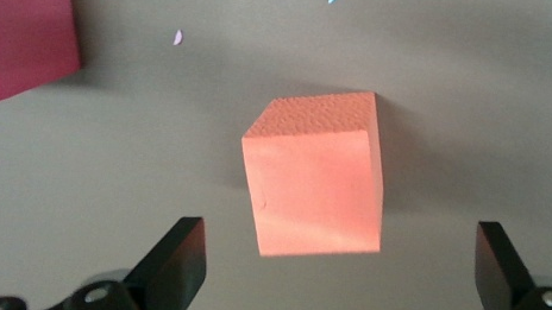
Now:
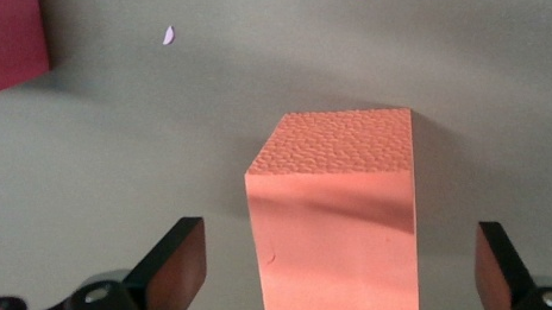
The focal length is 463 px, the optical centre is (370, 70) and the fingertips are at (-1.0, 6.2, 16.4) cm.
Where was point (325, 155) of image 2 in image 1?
[303, 123]
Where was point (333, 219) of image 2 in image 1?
[310, 171]
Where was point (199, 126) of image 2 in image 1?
[202, 112]
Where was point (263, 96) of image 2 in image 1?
[255, 85]
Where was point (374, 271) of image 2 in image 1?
[342, 213]
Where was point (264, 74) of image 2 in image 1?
[256, 67]
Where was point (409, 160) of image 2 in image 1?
[369, 127]
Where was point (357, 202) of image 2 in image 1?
[328, 156]
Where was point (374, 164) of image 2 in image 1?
[340, 128]
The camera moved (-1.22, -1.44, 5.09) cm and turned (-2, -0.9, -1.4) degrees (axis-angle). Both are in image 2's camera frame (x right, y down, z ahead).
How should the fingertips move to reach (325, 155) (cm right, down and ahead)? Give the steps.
Same point in image 1: (303, 123)
Lens distortion: small
Corrected for the turn = (303, 123) rotated by (2, 0.9, 1.4) degrees = (310, 105)
Shift in y = 105 - 155 = -50 px
Pixels from centre = 105 - 70 = 35 px
Depth = (focal length * move down - pixels from centre * move ahead) / shift = (463 * (-1.44) - 35 * 5.09) / (-50) = (-666.72 - 178.15) / (-50) = -844.87 / (-50) = 16.9 cm
Right of the camera = (x - centre x) * depth / focal length = (325 - 370) * 16.9 / 463 = -1.6 cm
Down from the camera = (y - centre y) * depth / focal length = (155 - 70) * 16.9 / 463 = 3.1 cm
Offset = (right, down, depth) - fingertips = (-1.6, 3.1, 16.9) - (-1.0, 6.2, 16.4) = (-0.6, -3.1, 0.5) cm
Between the fingers? no
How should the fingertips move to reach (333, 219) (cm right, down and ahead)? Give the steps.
Same point in image 1: (310, 171)
Lens distortion: small
Corrected for the turn = (310, 171) rotated by (2, 0.9, 1.4) degrees = (316, 153)
Shift in y = 153 - 219 = -66 px
Pixels from centre = 153 - 70 = 83 px
Depth = (focal length * move down - pixels from centre * move ahead) / shift = (463 * (-1.44) - 83 * 5.09) / (-66) = (-666.72 - 422.47) / (-66) = -1089.19 / (-66) = 16.5 cm
Right of the camera = (x - centre x) * depth / focal length = (333 - 370) * 16.5 / 463 = -1.3 cm
Down from the camera = (y - centre y) * depth / focal length = (219 - 70) * 16.5 / 463 = 5.3 cm
Offset = (right, down, depth) - fingertips = (-1.3, 5.3, 16.5) - (-1.0, 6.2, 16.4) = (-0.3, -0.9, 0.1) cm
Between the fingers? yes
